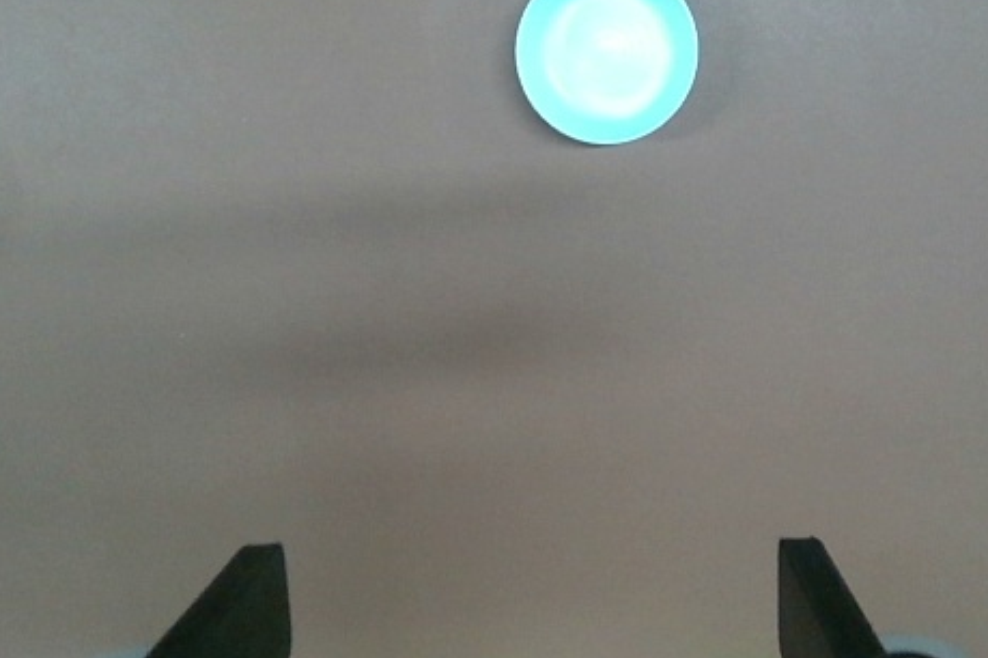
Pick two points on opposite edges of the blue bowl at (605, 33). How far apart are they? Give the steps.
Actual size ≈ 12.3 cm
Edge pixels: (517, 50), (698, 50)
Apparent size = 698 − 517 = 181 px
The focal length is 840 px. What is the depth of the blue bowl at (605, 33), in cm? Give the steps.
Distance from the camera = focal length × actual size / apparent size = 840 × 12.3 / 181 = 57.1 cm
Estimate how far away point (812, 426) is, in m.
0.637
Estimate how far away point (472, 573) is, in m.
0.669
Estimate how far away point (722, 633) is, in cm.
67.2
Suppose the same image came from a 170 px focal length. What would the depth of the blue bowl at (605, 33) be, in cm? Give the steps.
Distance from the camera = focal length × actual size / apparent size = 170 × 12.3 / 181 = 11.6 cm
